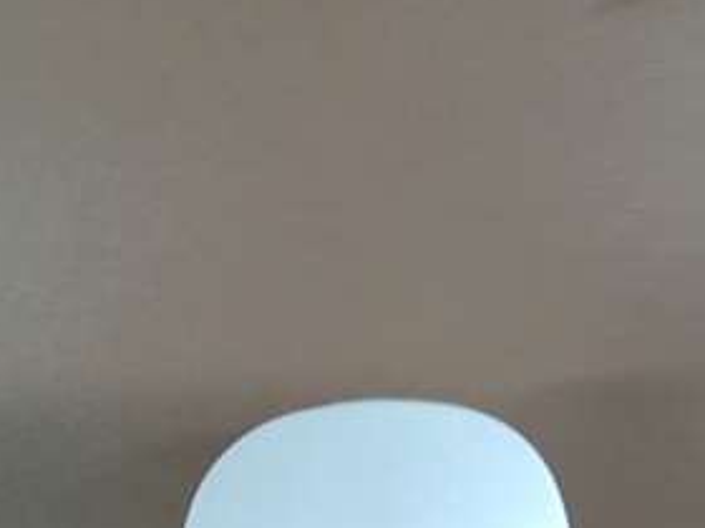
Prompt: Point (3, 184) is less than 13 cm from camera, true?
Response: no

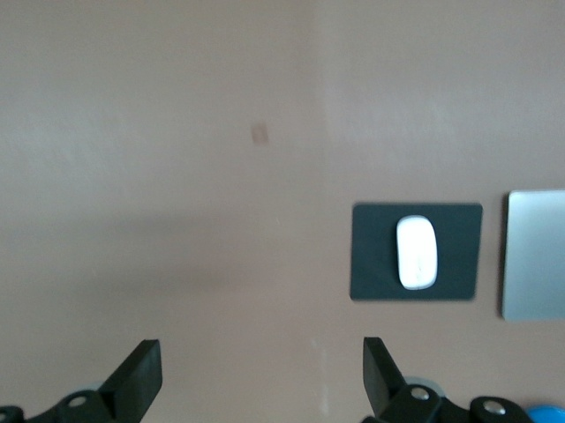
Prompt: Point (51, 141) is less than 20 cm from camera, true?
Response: no

